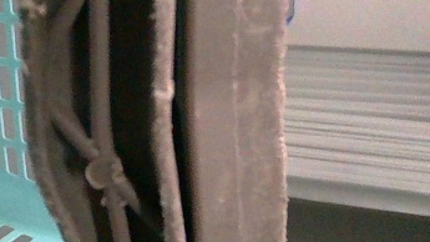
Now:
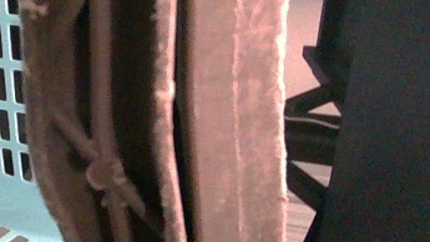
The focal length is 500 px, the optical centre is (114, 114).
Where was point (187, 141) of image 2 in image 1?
moved
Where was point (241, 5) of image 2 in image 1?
moved
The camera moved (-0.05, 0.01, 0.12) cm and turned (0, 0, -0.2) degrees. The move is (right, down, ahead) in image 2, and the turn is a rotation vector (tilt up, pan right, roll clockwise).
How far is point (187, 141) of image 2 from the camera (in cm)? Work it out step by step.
In image 1: it moved, so can't triangulate
Depth ~ 7.3 cm
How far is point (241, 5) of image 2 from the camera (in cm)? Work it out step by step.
In image 1: it moved, so can't triangulate
Depth ~ 7.2 cm
